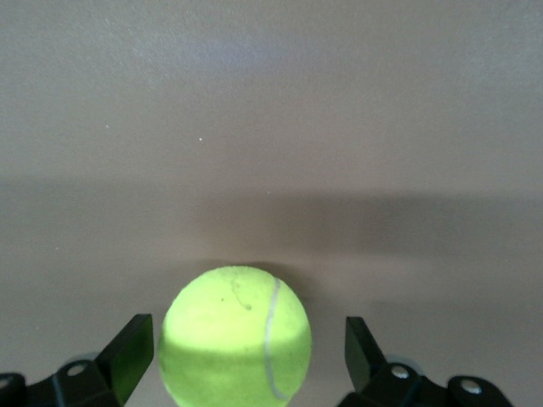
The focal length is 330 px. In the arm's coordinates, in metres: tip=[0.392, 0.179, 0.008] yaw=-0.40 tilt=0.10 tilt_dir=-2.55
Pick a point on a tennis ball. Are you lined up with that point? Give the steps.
Tennis ball: pixel (235, 336)
Where the gripper would land: (251, 324)
Gap right in the picture ≈ -0.003 m
Gap up in the picture ≈ 0.014 m (measured in the arm's xy plane; from this camera angle, the point appears below the landing spot)
Picture right, in the arm's axes = (cos(yaw), sin(yaw)) = (cos(-0.40), sin(-0.40)) = (0.921, -0.389)
Picture up, in the arm's axes = (-sin(yaw), cos(yaw)) = (0.389, 0.921)
Move = gap right × picture right + gap up × picture up = -0.003 × (0.921, -0.389) + 0.014 × (0.389, 0.921) = (0.003, 0.014) m
Goal = tip + move = (0.392, 0.179) + (0.003, 0.014) = (0.395, 0.193) m
Distance to move = √(0.003² + 0.014²) = 0.014 m
Lined up (within 0.02 m)? 0.014 < 0.02, so yes
